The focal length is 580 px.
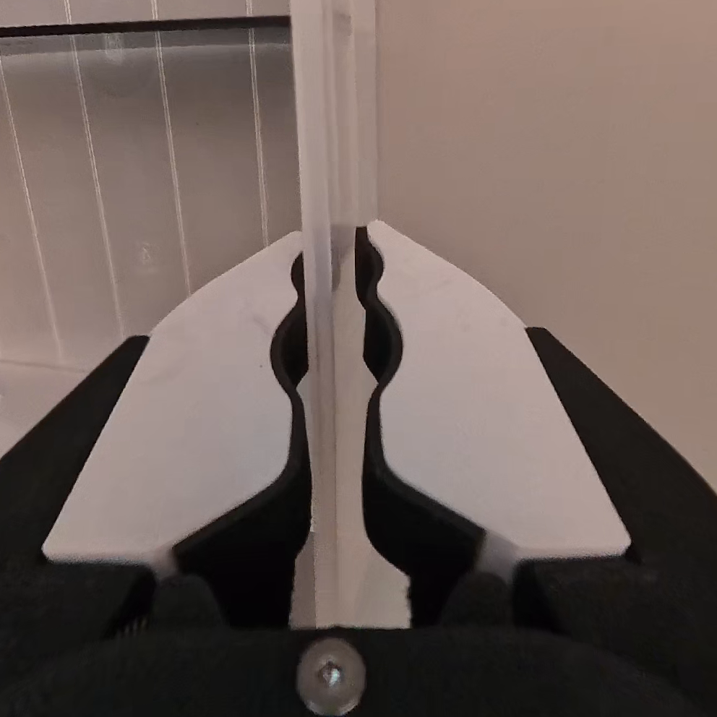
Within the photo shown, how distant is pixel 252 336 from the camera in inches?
3.76

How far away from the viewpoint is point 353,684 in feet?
0.183

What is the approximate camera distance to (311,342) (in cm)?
11.3

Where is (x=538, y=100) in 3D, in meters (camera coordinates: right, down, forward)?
(0.054, -0.078, 0.166)

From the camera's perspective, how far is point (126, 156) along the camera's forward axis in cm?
20.7

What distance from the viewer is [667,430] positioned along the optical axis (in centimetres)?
20.5

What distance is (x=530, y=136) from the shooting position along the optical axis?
172 millimetres

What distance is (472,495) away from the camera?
0.242 ft

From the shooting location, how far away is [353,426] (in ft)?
0.498

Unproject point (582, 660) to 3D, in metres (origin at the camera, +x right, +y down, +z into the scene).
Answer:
(0.020, 0.026, 0.057)

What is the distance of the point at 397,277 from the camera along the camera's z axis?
108mm

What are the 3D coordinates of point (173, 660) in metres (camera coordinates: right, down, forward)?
(-0.016, 0.026, 0.056)
